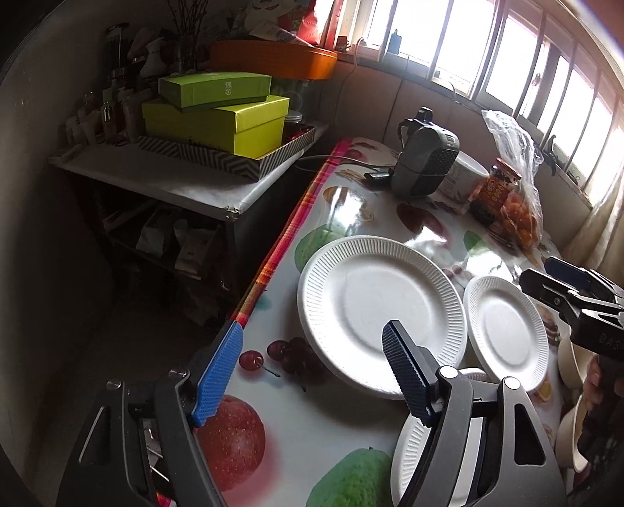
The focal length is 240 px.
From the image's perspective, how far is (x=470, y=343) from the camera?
21.0 centimetres

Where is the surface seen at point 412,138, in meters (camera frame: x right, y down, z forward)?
(0.148, -0.181, 0.295)

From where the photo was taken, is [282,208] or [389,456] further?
[282,208]

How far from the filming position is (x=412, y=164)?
0.310 m

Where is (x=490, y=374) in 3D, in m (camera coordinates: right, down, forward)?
(0.179, 0.112, 0.170)

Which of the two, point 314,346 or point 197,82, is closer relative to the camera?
point 314,346

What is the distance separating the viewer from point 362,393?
0.546ft

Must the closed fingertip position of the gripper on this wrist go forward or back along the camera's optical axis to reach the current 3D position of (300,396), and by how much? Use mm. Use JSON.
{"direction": "forward", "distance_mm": 29}

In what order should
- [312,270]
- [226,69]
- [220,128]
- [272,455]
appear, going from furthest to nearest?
[226,69] → [220,128] → [312,270] → [272,455]

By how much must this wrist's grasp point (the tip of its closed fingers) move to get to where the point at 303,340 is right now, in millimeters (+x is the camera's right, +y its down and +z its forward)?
(-6, 30, 59)

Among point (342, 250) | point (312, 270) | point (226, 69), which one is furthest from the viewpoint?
point (226, 69)

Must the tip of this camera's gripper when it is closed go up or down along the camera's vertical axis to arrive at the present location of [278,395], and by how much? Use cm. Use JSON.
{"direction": "down", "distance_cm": 6.4}

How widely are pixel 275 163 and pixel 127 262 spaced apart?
66.9 centimetres

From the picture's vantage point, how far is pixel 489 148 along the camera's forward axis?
1.607ft

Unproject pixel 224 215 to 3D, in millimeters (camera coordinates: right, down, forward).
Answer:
(-109, -59, 289)

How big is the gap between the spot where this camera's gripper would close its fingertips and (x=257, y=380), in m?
0.074

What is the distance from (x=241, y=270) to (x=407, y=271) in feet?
1.016

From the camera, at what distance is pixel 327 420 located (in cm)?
15.0

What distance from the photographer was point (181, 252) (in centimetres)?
49.8

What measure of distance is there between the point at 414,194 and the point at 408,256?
154 millimetres

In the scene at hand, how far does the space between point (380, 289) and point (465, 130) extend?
0.594m

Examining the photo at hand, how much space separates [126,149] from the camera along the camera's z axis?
1.247ft

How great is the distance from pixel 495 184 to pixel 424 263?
280mm

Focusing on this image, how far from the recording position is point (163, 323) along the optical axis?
73.2 cm

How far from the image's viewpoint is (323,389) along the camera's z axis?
0.166 m

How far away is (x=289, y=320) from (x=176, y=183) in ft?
0.909

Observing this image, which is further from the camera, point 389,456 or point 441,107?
point 441,107
